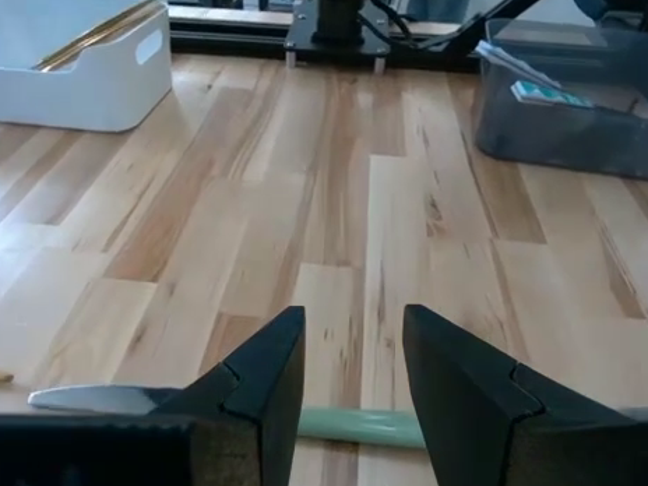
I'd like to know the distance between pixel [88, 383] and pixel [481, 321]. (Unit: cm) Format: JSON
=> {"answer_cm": 22.6}
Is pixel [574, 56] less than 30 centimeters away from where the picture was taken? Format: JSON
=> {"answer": false}
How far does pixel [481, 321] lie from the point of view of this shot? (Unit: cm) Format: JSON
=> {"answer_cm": 27.6}
